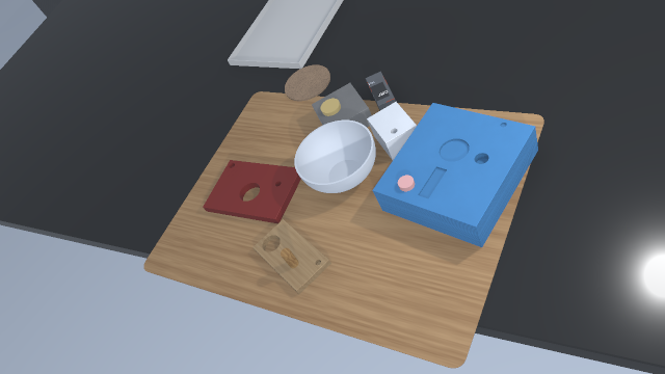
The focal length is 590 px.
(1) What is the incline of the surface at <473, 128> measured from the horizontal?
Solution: 0 deg.
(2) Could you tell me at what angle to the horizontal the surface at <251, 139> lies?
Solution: 0 deg.
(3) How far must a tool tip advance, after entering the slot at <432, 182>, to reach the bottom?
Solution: 0.4 cm.
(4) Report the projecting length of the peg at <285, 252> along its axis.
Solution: 3.4 cm.
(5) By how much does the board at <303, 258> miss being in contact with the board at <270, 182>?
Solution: 0.8 cm.
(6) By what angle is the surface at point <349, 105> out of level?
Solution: 0 deg.
